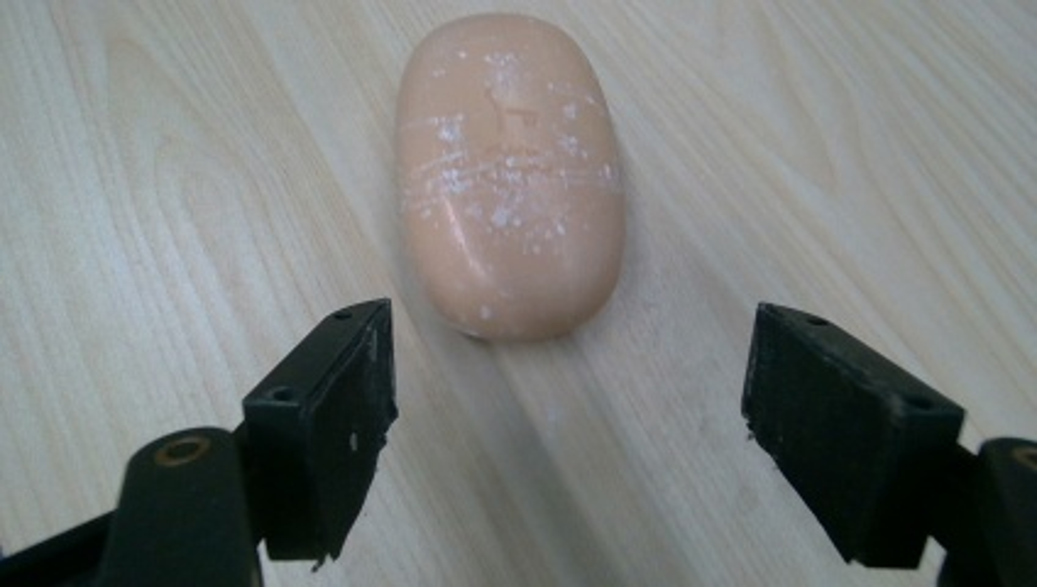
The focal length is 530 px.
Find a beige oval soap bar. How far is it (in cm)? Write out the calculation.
Location: (505, 140)
Edges: (399, 187), (616, 167)
Size in pixels = √((616 − 399)² + (187 − 167)²) = 218 px
Actual size ≈ 5.5 cm
Depth = focal length × actual size ÷ size in pixels = 530 × 5.5 ÷ 218 = 13.4 cm
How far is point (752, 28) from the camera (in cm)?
17.8
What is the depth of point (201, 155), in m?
0.151
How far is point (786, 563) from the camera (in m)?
0.138
